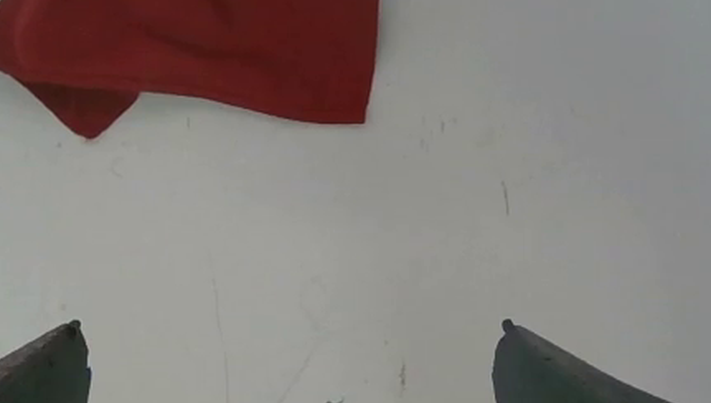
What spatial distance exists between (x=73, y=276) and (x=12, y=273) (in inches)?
1.91

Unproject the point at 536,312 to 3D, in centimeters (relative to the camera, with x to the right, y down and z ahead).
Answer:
(11.3, 7.1, 45.5)

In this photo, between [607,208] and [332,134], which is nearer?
[607,208]

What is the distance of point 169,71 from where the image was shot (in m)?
0.53

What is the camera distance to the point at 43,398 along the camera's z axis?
0.382 feet

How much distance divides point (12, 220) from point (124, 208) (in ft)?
0.29

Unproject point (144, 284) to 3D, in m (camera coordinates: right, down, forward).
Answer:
(-0.148, 0.058, 0.484)

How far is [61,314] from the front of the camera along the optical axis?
0.48m

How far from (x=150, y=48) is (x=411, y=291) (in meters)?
0.27

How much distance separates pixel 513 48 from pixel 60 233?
0.36 m

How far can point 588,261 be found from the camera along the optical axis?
0.47 meters

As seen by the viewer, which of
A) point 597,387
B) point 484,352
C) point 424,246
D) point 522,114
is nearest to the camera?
point 597,387

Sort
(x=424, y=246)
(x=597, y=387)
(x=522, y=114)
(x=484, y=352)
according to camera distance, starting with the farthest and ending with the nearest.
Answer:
(x=522, y=114), (x=424, y=246), (x=484, y=352), (x=597, y=387)

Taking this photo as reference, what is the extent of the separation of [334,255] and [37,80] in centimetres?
26.5

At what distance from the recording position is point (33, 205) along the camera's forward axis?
20.49 inches

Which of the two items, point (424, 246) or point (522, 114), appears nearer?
point (424, 246)

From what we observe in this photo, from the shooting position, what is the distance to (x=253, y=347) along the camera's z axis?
0.46m

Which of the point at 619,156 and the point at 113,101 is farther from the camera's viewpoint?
the point at 113,101

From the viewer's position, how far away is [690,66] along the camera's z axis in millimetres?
525

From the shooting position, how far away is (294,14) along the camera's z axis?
0.55 m

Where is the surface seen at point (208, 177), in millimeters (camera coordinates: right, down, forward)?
(-109, -17, 519)

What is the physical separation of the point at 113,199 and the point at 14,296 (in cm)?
10.0

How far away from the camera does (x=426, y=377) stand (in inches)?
17.37
